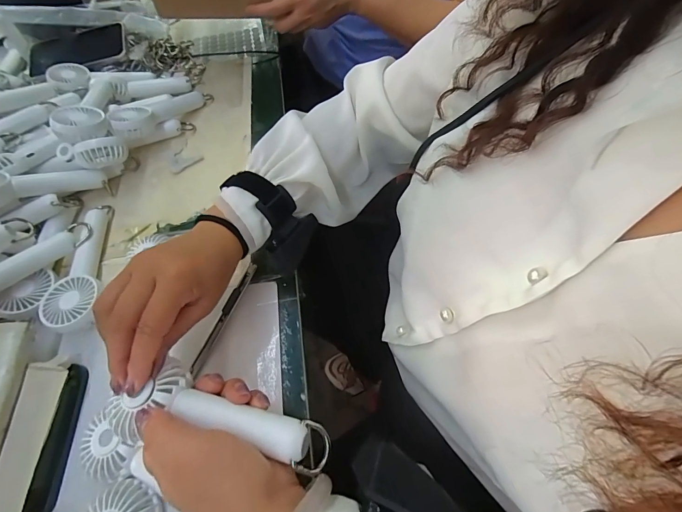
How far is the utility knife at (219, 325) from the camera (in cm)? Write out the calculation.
Edge pixels: (253, 264), (191, 375)
Real size across the view ≈ 13.1 cm
Size in pixels = √((253 − 191)² + (375 − 264)²) = 127 px
Focal length ≈ 360 px
Depth = focal length × real size / size in pixels = 360 × 13.1 / 127 = 37.1 cm
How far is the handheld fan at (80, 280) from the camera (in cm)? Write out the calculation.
Edge pixels: (91, 208), (62, 333)
Real size across the view ≈ 14.5 cm
Size in pixels = √((91 − 62)² + (333 − 208)²) = 128 px
Depth = focal length × real size / size in pixels = 360 × 14.5 / 128 = 40.8 cm
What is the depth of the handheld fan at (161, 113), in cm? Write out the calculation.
Edge pixels: (109, 121), (209, 99)
Real size across the view ≈ 14.9 cm
Size in pixels = √((209 − 109)² + (121 − 99)²) = 102 px
Depth = focal length × real size / size in pixels = 360 × 14.9 / 102 = 52.6 cm
